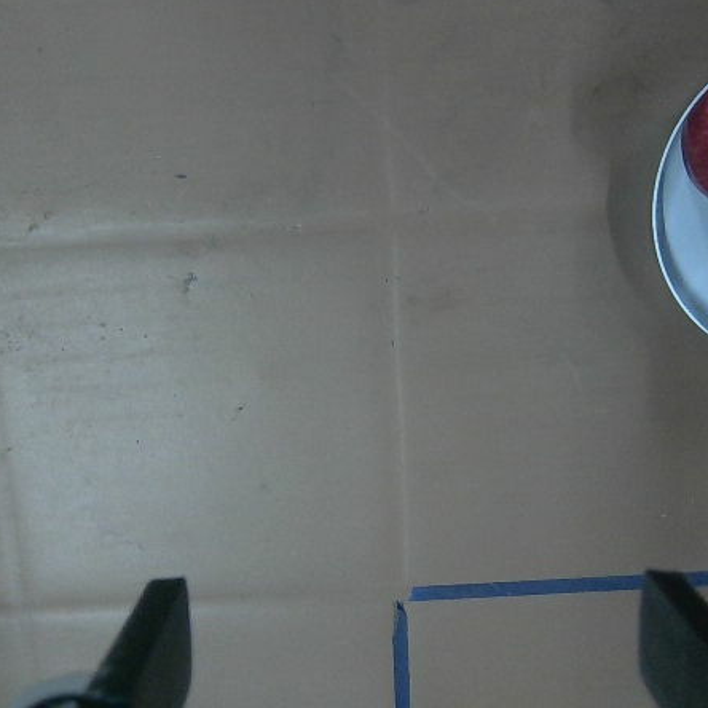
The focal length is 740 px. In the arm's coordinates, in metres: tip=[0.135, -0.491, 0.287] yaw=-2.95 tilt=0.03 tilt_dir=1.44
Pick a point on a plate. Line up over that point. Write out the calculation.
Plate: pixel (700, 241)
Going straight down, the gripper lands at: (382, 363)
Error right in the picture ~ 0.187 m
Error up in the picture ~ 0.071 m
Picture right, in the arm's axes = (cos(yaw), sin(yaw)) = (cos(-2.95), sin(-2.95)) = (-0.982, -0.190)
Picture up, in the arm's axes = (-sin(yaw), cos(yaw)) = (0.190, -0.982)
Move = error right * picture right + error up * picture up = 0.187 * (-0.982, -0.190) + 0.071 * (0.190, -0.982) = (-0.170, -0.105) m
New position = tip + move = (0.135, -0.491) + (-0.170, -0.105) = (-0.035, -0.596) m
Distance to move = sqrt((-0.170)**2 + (-0.105)**2) = 0.200 m
Lined up before moving (within 0.02 m)? 0.200 >= 0.02, so no
